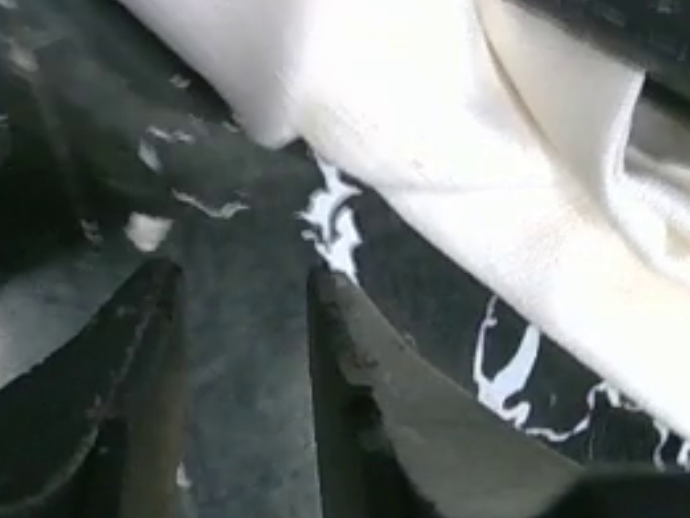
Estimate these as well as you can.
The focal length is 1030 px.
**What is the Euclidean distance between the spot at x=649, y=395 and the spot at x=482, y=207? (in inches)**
Roughly 3.2 inches

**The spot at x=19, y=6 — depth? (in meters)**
Roughly 0.139 meters

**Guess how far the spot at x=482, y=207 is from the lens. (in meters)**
Roughly 0.184 meters

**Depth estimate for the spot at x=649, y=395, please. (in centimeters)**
Roughly 24.0 centimeters

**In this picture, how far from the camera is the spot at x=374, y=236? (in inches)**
Roughly 7.7 inches

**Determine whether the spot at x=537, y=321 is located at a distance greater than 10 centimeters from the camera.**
Yes

